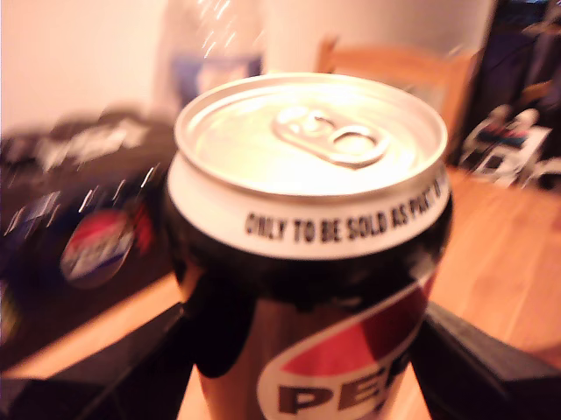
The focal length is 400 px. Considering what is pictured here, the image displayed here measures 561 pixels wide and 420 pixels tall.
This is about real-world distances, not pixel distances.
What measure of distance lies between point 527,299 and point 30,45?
0.671 meters

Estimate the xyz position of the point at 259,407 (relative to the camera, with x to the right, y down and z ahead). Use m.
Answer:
(-0.006, 0.043, 0.089)

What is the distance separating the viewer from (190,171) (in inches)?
2.68

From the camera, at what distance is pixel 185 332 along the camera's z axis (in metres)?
0.109

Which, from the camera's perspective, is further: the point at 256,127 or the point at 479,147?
the point at 479,147

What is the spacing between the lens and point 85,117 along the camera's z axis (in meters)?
0.551

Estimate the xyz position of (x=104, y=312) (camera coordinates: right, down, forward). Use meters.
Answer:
(-0.178, 0.096, 0.391)

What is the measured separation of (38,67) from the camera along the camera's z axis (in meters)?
0.536

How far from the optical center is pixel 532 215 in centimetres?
56.0

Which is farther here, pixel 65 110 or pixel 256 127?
pixel 65 110

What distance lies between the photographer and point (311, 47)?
99.4cm

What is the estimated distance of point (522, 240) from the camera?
50.8cm

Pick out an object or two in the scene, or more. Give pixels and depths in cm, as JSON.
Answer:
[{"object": "pepsi can", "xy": [308, 236], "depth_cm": 6.1}]

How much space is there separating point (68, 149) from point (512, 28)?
270.6 centimetres

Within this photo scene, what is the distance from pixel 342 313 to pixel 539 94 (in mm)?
2940

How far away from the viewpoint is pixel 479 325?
384 millimetres

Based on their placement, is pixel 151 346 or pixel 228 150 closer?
pixel 228 150
